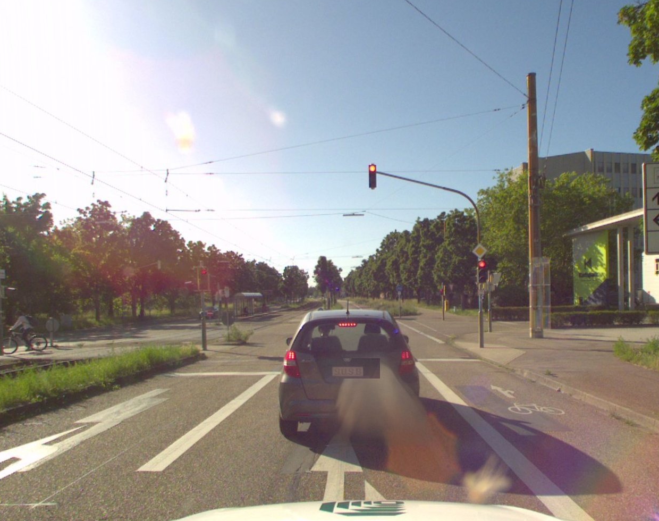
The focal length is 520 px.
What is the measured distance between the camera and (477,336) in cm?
2393

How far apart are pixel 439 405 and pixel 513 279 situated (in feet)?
178

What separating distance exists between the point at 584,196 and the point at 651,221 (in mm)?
45257

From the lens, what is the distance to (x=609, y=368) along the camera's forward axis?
10946 millimetres

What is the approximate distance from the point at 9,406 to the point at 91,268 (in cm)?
5079

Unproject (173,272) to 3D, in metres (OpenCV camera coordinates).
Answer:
(-21.21, 1.92, 72.29)

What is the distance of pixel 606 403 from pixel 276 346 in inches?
571

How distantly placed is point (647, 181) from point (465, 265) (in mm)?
42638

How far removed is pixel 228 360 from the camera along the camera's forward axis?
50.9 feet

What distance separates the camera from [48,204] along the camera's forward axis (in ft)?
155

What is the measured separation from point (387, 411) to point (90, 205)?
59.6 m

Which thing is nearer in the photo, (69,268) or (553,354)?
(553,354)

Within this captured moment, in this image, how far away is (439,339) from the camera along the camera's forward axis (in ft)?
74.4

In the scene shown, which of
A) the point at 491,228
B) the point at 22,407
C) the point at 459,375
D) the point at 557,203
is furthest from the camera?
the point at 491,228

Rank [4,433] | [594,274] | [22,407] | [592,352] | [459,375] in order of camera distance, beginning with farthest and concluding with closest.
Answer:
1. [594,274]
2. [592,352]
3. [459,375]
4. [22,407]
5. [4,433]

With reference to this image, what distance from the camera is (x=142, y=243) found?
71400 mm

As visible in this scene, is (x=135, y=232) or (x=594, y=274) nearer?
(x=594, y=274)

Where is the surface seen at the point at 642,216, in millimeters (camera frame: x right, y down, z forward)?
(6186, -844, 9920)

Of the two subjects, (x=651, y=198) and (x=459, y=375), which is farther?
(x=459, y=375)

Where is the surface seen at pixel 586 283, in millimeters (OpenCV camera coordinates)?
(25453, 2266, 49381)

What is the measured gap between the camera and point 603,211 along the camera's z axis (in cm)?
5444

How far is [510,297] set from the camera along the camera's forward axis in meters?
48.2

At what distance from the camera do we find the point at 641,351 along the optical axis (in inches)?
549
